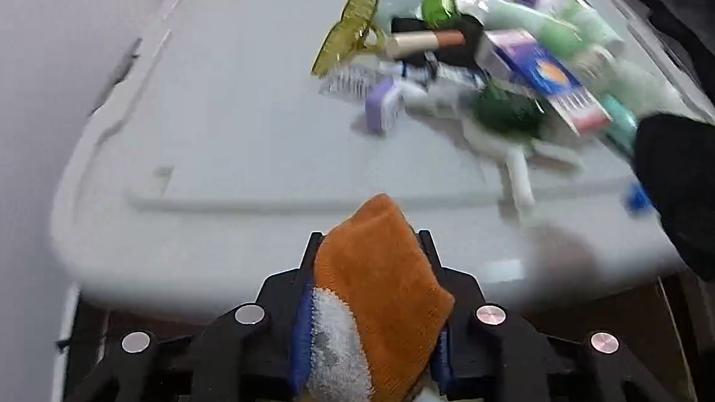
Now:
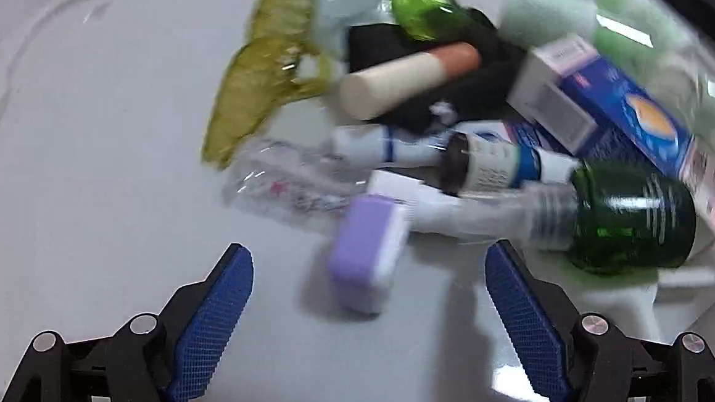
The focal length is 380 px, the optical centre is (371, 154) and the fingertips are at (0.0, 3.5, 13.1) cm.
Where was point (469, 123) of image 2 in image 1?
[448, 66]
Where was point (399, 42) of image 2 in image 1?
[419, 27]
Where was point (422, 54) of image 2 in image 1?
[428, 31]
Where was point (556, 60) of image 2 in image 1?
[498, 39]
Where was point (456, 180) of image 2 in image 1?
[429, 85]
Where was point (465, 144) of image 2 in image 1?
[437, 71]
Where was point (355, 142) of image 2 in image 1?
[388, 68]
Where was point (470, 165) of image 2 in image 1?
[436, 78]
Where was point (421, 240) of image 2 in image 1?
[415, 113]
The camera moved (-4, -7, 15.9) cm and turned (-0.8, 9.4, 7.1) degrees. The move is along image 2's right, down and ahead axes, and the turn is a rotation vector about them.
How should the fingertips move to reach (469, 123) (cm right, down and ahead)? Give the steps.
Match in image 1: (448, 66)
Lens distortion: small
With the camera's turn undone = (448, 66) rotated by (0.8, -9.4, -7.1) degrees = (373, 57)
Parallax in x = 373 - 469 = -96 px
Pixels from centre = 373 - 371 = 2 px
Depth = (focal length · move right - pixels from centre · move ahead) / parallax = (380 · (-4) - 2 · 15.9) / (-96) = (-1520 - 31.8) / (-96) = -1551.8 / (-96) = 16.2 cm
Right of the camera ≈ 4.3 cm
Down from the camera ≈ -1.4 cm
From the fingertips = (right, down, depth) - fingertips = (4.3, -1.4, 16.2) - (0.0, 3.5, 13.1) = (4.3, -4.9, 3.1) cm
Would the fingertips close on that exact spot? no
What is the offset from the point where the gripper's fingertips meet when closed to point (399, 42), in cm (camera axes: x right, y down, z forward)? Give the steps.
Match in image 1: (419, 27)
Lens distortion: small
With the camera's turn undone = (419, 27) rotated by (0.8, -9.4, -7.1) degrees = (340, 20)
Parallax in x = 340 - 399 = -59 px
Pixels from centre = 340 - 371 = -31 px
Depth = (focal length · move right - pixels from centre · move ahead) / parallax = (380 · (-4) - (-31) · 15.9) / (-59) = (-1520 - (-492.9)) / (-59) = -1027.1 / (-59) = 17.4 cm
Right of the camera = (x - centre x) · depth / focal length = (399 - 371) · 17.4 / 380 = 1.3 cm
Down from the camera = (y - centre y) · depth / focal length = (42 - 154) · 17.4 / 380 = -5.1 cm
From the fingertips = (right, down, depth) - fingertips = (1.3, -5.1, 17.4) - (0.0, 3.5, 13.1) = (1.3, -8.6, 4.3) cm
Would the fingertips close on that exact spot? no
